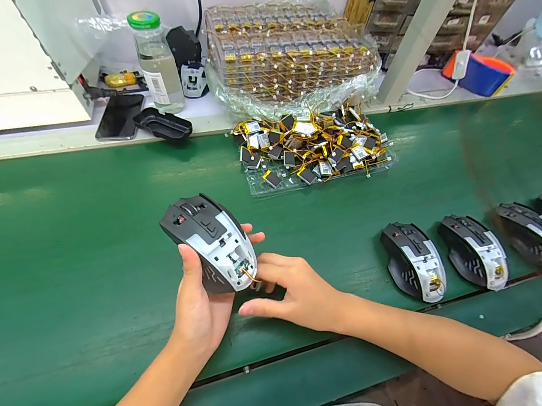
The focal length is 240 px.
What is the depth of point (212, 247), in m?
0.232
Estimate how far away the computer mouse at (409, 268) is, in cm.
34.6
